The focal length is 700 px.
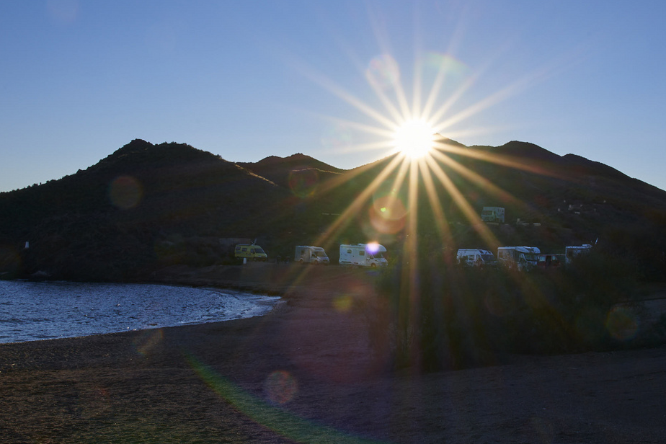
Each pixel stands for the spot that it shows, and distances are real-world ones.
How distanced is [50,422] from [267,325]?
1260 centimetres

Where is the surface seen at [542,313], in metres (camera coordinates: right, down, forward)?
(4.04, 1.77, 13.30)

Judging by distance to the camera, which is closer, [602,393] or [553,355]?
[602,393]

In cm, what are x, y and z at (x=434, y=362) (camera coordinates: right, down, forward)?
(180, 246, 1229)

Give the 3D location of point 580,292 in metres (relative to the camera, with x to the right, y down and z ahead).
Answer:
(4.88, 1.40, 13.51)

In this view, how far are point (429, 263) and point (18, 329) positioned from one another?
16006 mm

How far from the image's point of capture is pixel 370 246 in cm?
5148

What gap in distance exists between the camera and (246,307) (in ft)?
101

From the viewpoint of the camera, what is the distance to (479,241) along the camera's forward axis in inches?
2000

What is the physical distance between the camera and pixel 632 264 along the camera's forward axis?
1435 centimetres

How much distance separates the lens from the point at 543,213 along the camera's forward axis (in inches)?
2947

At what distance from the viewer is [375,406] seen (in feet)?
30.2

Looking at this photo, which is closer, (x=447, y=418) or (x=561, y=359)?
(x=447, y=418)

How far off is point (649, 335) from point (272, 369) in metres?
7.18

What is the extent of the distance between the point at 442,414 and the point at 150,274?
56.8m

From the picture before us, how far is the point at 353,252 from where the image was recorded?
173 ft

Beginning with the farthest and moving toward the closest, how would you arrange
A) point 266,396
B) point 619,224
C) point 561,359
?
1. point 619,224
2. point 561,359
3. point 266,396

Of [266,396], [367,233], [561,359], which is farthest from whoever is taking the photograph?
[367,233]

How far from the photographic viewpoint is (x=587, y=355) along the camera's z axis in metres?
12.5

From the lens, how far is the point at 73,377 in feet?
42.4

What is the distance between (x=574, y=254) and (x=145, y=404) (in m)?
9.04

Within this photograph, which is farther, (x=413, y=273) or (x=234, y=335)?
(x=234, y=335)

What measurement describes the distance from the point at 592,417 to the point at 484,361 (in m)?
4.86
